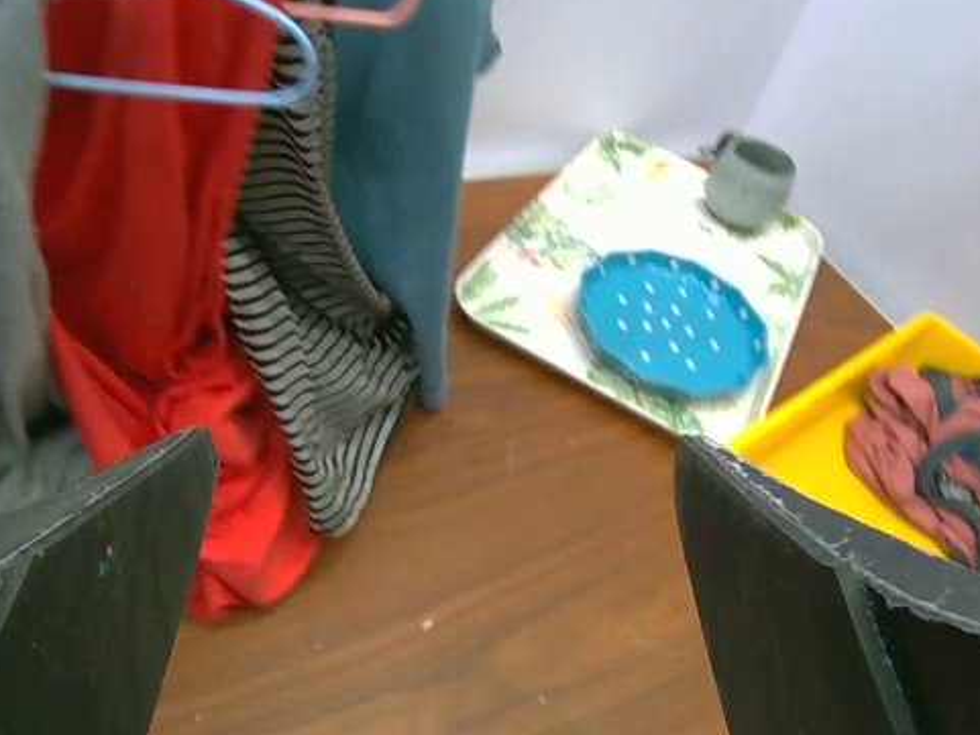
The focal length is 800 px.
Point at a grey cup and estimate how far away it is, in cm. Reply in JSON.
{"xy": [750, 180], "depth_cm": 90.7}
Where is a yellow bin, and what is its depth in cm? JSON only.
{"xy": [795, 444], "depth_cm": 72.6}
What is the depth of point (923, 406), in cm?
73.8
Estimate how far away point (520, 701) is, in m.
0.51
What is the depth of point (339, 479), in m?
0.53
